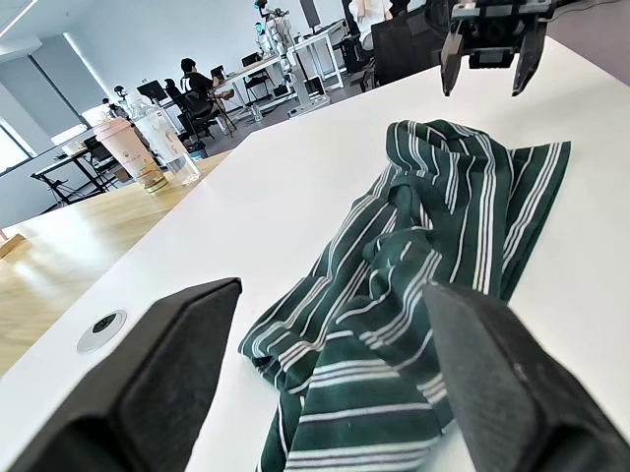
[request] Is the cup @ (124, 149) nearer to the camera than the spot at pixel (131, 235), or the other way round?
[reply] The spot at pixel (131, 235), by the look of it.
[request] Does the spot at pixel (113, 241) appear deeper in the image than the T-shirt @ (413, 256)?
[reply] yes
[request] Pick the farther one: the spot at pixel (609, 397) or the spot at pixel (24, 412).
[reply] The farther one is the spot at pixel (24, 412).
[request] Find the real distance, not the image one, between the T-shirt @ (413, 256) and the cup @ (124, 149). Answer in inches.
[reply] I get 29.5 inches.
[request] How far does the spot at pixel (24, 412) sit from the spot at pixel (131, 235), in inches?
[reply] Looks like 13.9 inches.
